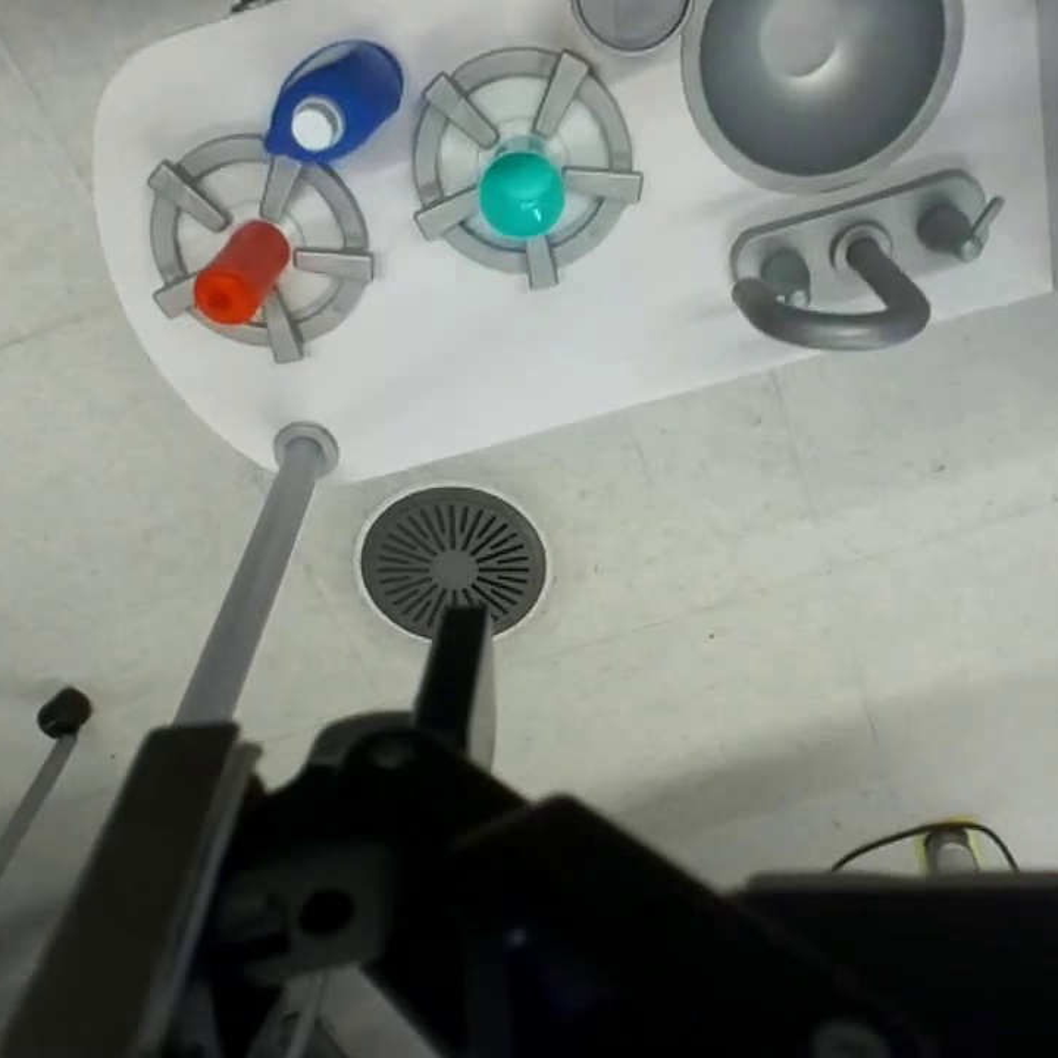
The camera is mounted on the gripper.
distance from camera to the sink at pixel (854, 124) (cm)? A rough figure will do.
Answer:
About 66 centimetres
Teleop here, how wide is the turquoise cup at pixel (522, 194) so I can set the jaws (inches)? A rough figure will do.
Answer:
About 2 inches
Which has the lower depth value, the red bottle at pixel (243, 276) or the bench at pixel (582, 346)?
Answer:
The red bottle
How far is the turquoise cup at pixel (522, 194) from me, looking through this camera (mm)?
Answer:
About 572 millimetres
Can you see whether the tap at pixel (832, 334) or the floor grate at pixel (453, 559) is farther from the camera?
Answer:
The floor grate
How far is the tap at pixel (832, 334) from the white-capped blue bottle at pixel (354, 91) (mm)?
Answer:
About 268 millimetres
